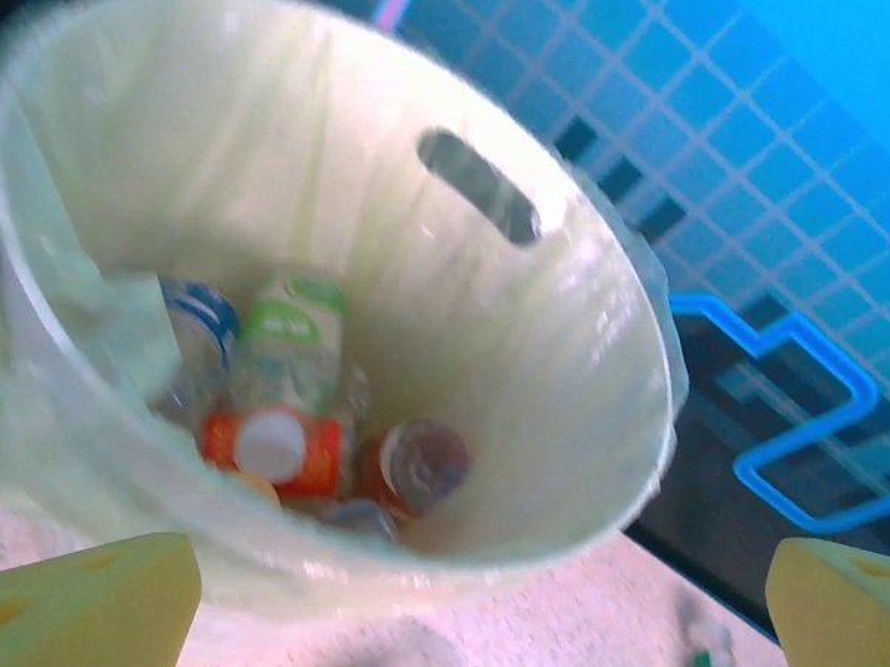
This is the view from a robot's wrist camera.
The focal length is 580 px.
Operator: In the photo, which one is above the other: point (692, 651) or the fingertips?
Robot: The fingertips
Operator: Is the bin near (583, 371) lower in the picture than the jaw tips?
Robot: No
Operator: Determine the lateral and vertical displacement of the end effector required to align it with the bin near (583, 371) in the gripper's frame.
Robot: Right: 5.3 cm, down: 7.3 cm
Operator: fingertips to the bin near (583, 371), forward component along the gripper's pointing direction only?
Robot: 20.0 cm
